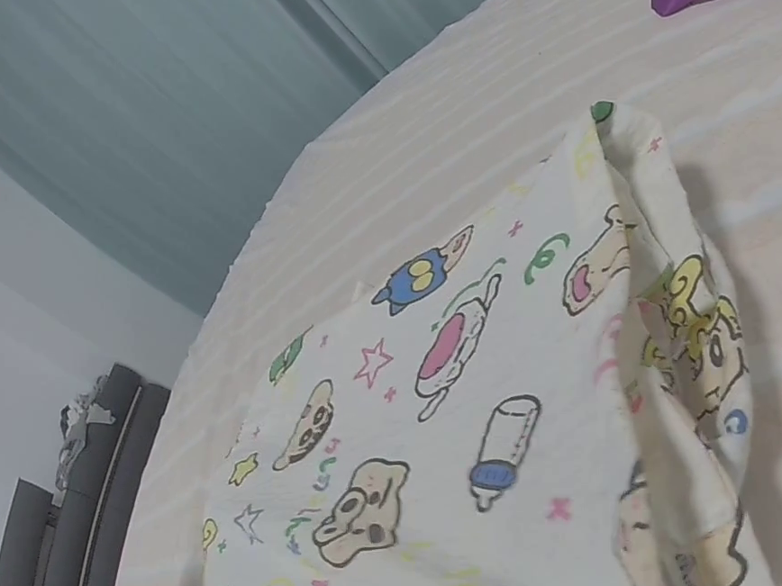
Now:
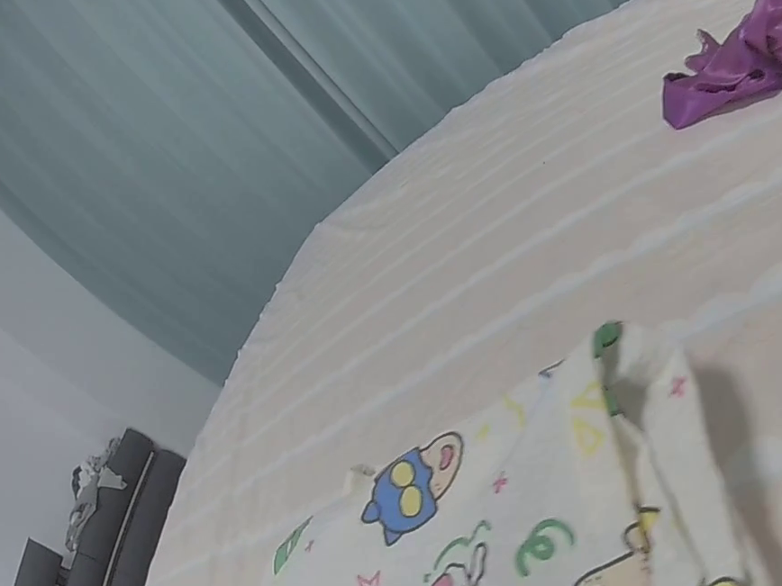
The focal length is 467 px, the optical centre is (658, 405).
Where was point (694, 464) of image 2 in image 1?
[665, 192]
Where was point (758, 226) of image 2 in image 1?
[728, 72]
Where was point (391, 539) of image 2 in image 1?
[397, 310]
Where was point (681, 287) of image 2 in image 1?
[662, 118]
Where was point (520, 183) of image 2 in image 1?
[517, 71]
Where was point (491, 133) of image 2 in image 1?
[487, 40]
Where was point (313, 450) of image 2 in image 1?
[316, 308]
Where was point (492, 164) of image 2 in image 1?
[489, 62]
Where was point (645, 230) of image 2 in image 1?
[632, 86]
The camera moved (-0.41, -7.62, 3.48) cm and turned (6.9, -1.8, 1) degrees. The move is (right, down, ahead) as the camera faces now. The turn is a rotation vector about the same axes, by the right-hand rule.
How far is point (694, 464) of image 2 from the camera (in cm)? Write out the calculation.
Match in image 1: (665, 192)
Lens distortion: too large to triangulate
Depth: about 13.8 cm
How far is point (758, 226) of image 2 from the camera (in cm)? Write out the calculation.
Match in image 1: (728, 72)
Lens distortion: too large to triangulate
Depth: about 22.2 cm
